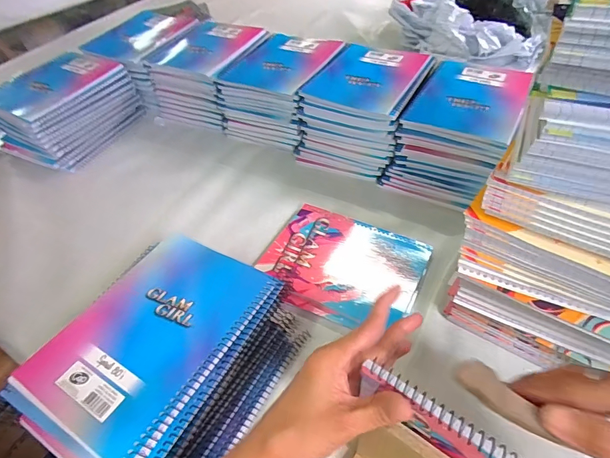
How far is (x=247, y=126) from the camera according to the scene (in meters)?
0.720

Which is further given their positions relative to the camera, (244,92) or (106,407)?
(244,92)

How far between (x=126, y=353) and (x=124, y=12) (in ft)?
4.260

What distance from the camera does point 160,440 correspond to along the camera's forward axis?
309 mm

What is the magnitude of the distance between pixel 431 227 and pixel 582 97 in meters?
0.329

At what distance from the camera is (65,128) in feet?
2.292

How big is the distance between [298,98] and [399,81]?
16.1 centimetres

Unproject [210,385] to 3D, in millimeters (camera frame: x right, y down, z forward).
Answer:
(-83, 136, 344)

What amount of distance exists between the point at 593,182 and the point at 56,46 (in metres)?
1.378

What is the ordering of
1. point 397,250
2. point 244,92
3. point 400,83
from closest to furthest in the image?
point 397,250, point 400,83, point 244,92

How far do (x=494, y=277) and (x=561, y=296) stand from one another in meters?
0.054

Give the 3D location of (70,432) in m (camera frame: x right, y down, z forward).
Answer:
(-0.185, 0.160, 0.311)

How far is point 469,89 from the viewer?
600 millimetres

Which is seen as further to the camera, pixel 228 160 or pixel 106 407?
pixel 228 160

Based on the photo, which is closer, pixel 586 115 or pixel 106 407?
pixel 586 115

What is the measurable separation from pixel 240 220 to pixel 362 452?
1.183ft

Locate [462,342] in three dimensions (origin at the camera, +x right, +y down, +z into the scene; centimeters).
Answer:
(17.7, 12.8, 44.2)

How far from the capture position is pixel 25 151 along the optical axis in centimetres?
75.4

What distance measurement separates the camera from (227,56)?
0.735 metres

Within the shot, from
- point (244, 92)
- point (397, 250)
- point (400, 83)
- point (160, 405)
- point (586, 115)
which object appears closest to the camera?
point (586, 115)

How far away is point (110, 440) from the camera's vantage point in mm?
303

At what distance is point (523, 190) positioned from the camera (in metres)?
0.298

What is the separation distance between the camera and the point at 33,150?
733 millimetres
